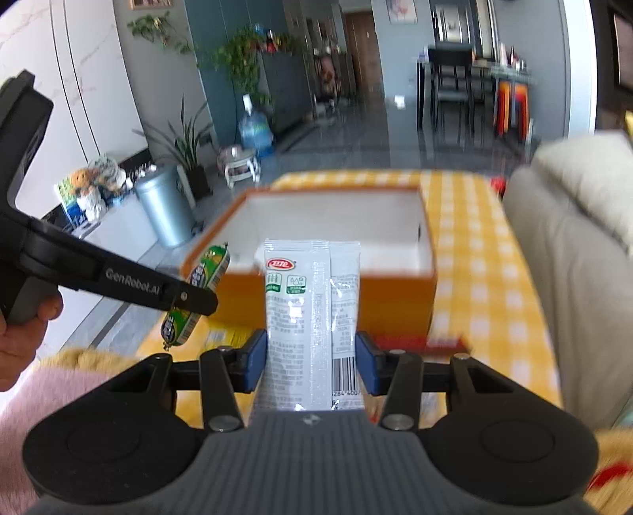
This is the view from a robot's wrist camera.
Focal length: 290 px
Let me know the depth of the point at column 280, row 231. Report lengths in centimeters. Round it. about 53 cm
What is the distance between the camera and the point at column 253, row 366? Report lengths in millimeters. about 105 mm
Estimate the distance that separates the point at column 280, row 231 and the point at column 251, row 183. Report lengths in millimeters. about 1621 mm
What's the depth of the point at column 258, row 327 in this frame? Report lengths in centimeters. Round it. about 37 cm
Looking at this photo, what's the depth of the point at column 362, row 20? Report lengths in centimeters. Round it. about 396 cm
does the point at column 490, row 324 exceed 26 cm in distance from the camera yes
